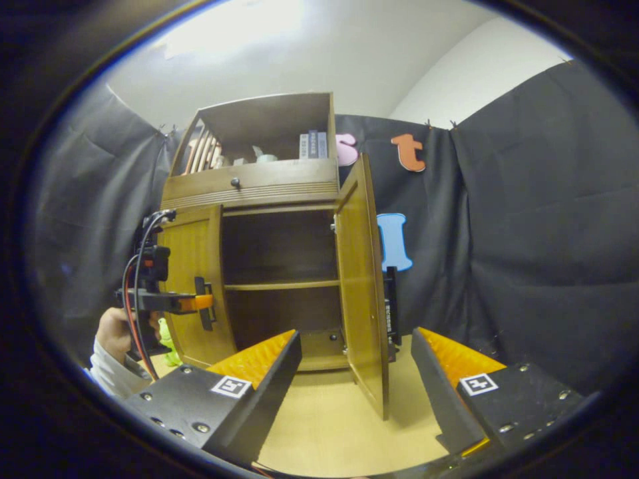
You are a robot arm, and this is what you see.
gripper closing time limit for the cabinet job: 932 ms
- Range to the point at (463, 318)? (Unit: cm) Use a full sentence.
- Seen from the camera, the point at (463, 318) lies at a depth of 86 centimeters.
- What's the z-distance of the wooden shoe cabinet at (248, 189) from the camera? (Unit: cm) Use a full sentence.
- The distance from the camera to the wooden shoe cabinet at (248, 189) comes out to 54 centimeters.
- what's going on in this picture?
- a wide fisheye view from a gripper shows a wooden cabinet with its right door swung open, with black fabric around it and a hand holding another device on the left.
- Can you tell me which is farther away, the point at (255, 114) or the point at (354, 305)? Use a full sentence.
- Between the point at (255, 114) and the point at (354, 305), the object deeper in the scene is the point at (255, 114).
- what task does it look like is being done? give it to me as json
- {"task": "opening or closing the doors of a wooden cabinet"}
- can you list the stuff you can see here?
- a wooden cabinet with an open door, some books, colorful letter shapes, black curtains, a hand, and gripper jaws with orange pads.
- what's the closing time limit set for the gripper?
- it's set to 932 ms.
